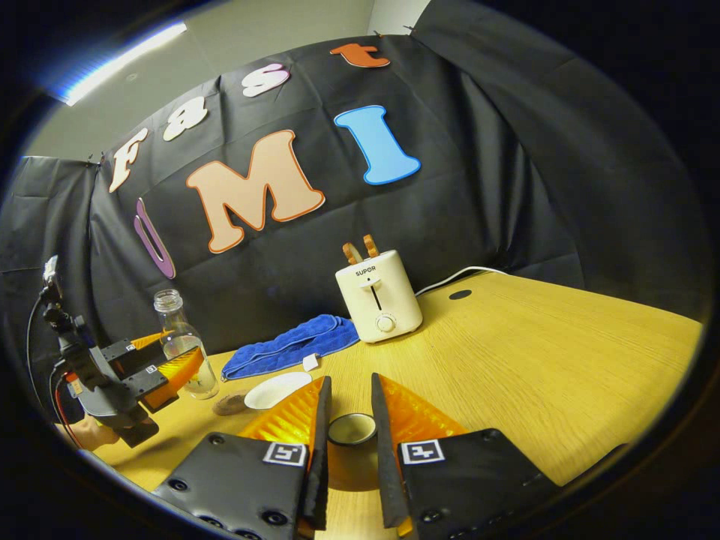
Question: Tell me the distance from the camera to the surface at (x=296, y=129).
Answer: 25.3 inches.

Question: Report the depth value at the surface at (x=195, y=238).
Answer: 25.7 inches.

Question: Is it more than 65 inches from the camera to the surface at (x=332, y=219)? Write 1 for yes and 0 for no.
Answer: 0

Question: From where this photo was taken, how far away is the surface at (x=394, y=440)?
Answer: 2.8 inches.

Question: How far into the scene is the surface at (x=228, y=294), counting from the camera?
Answer: 26.7 inches.

Question: Any idea how far the surface at (x=534, y=215) is from the surface at (x=228, y=294)?
Answer: 40.5 inches.

Question: Measure how far the surface at (x=332, y=219) and the surface at (x=394, y=440) are from each other.
Answer: 25.8 inches.

Question: Judging from the image, how far is the surface at (x=296, y=129) from the surface at (x=195, y=238)?
Answer: 20.8 inches.

